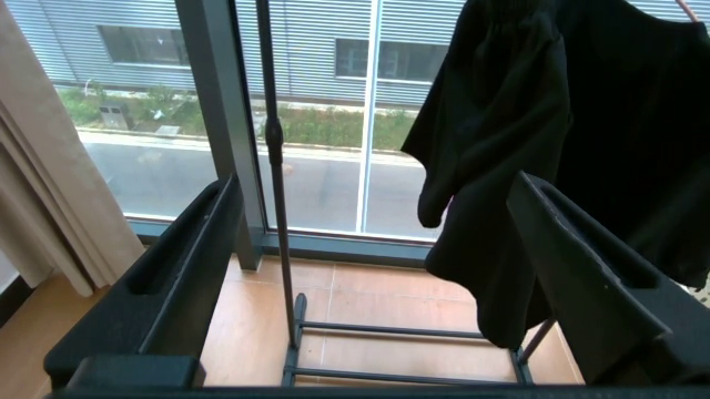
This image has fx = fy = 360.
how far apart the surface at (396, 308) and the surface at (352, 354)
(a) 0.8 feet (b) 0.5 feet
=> a
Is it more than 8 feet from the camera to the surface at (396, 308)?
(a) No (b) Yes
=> a
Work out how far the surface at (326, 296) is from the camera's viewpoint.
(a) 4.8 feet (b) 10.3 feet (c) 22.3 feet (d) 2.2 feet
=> a
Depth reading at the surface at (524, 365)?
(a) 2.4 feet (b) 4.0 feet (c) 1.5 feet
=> b
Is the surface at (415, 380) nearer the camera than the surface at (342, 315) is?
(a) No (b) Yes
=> b
